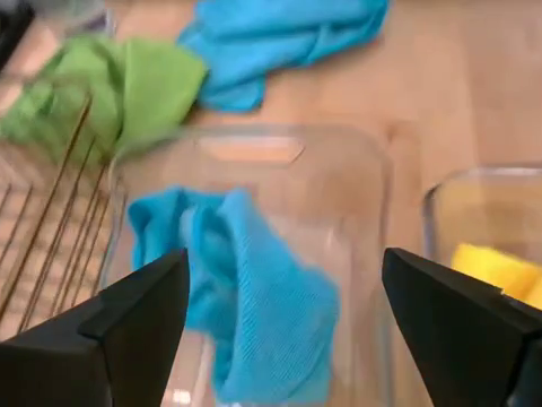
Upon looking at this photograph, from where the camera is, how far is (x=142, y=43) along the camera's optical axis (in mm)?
368

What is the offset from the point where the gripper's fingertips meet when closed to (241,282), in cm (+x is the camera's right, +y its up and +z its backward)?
(-2.2, -2.4, -9.7)

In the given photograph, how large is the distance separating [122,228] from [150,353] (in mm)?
282

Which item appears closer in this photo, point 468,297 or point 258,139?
point 468,297

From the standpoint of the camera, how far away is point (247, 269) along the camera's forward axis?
20.9cm

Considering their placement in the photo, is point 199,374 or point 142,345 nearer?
point 142,345

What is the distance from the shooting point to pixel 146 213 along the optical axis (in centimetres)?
23.8

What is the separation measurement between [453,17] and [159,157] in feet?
1.14

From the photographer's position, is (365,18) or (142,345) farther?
(365,18)

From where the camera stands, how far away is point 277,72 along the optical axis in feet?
1.30

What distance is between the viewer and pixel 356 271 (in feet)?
0.98

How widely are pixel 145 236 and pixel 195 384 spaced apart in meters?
0.12

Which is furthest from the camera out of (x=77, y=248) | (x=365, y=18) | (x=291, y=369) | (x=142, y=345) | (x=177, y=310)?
(x=365, y=18)

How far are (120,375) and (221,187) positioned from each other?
286 millimetres

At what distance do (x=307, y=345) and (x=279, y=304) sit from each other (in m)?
0.03

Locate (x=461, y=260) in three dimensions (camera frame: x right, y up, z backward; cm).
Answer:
(12.5, -3.8, -24.6)

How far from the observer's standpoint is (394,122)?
35.5 cm

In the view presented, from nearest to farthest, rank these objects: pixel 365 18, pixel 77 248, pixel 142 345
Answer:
1. pixel 142 345
2. pixel 77 248
3. pixel 365 18

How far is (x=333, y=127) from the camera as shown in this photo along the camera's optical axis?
0.36 metres

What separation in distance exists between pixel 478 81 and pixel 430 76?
0.04 metres

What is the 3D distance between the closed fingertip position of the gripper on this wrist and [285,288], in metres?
0.11

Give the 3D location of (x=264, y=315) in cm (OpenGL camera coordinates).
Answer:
(-0.4, -6.3, -20.5)

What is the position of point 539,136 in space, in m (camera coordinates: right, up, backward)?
(0.235, 0.059, -0.330)

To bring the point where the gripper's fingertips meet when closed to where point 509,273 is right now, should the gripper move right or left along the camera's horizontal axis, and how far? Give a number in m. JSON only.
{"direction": "right", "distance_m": 0.142}

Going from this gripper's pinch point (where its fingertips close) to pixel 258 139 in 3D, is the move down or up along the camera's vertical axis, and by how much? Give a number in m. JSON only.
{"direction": "up", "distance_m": 0.083}

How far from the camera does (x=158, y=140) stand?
35.2 cm

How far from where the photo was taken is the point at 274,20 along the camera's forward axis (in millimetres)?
383
